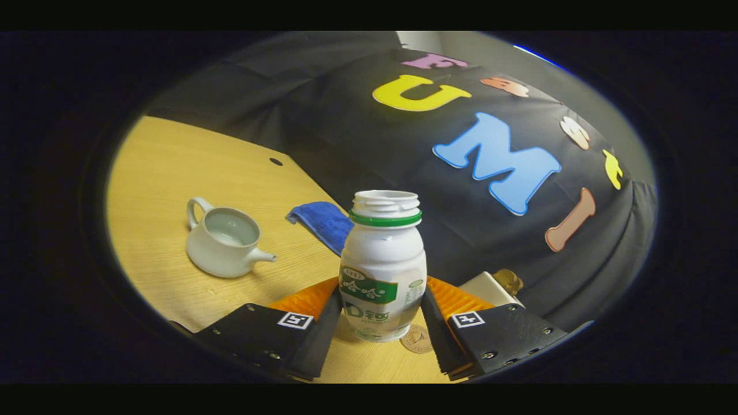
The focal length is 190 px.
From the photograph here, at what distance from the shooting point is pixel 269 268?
0.21 metres

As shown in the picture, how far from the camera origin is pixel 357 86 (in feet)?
1.91

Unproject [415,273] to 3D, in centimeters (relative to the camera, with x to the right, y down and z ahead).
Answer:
(3.0, 3.2, 10.6)

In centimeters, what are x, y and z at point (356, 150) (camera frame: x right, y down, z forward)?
(-2.7, -29.5, 61.3)

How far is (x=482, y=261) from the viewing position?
0.47 m

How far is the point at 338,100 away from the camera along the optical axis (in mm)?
626

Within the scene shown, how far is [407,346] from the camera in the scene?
8.83 inches

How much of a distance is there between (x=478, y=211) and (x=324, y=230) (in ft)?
1.36

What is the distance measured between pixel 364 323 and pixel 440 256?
1.504ft

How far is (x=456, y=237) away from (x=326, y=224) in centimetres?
36.2

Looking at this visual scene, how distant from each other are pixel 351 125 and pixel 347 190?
0.28 m

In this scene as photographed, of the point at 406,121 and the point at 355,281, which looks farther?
the point at 406,121

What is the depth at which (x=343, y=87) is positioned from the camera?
608 mm

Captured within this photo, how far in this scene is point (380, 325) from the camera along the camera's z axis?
0.383ft

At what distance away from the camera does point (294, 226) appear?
0.33 metres

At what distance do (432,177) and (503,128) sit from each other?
0.33 m

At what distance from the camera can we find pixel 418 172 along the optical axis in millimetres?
530

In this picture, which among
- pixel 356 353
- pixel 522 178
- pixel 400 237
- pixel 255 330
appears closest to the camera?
pixel 255 330

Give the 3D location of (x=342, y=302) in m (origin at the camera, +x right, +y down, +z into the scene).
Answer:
(-0.016, 0.064, 0.129)

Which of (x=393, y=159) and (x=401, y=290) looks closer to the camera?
(x=401, y=290)

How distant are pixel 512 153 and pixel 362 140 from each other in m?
0.50

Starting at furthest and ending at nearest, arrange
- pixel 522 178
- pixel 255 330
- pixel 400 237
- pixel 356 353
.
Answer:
pixel 522 178
pixel 356 353
pixel 400 237
pixel 255 330
